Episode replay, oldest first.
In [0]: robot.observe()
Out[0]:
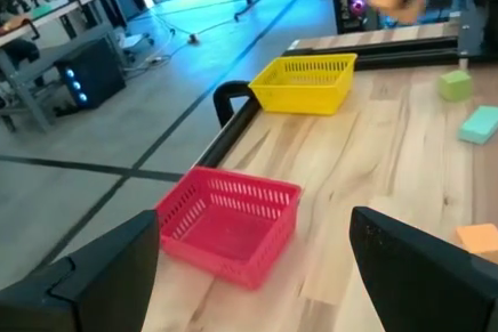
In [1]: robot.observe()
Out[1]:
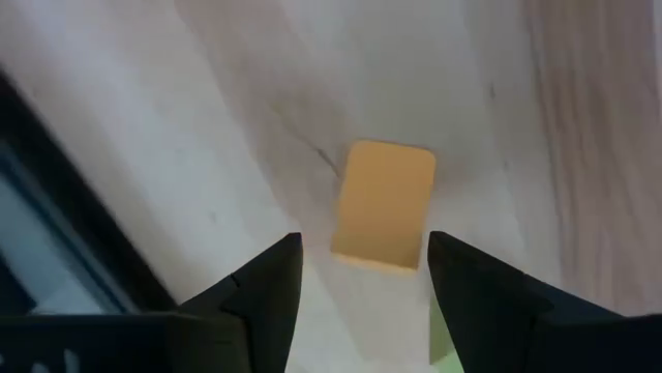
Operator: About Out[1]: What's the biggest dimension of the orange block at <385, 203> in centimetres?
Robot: approx. 4.6 cm
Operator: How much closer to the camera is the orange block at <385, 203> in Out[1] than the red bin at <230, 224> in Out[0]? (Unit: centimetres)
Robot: 33.2 cm
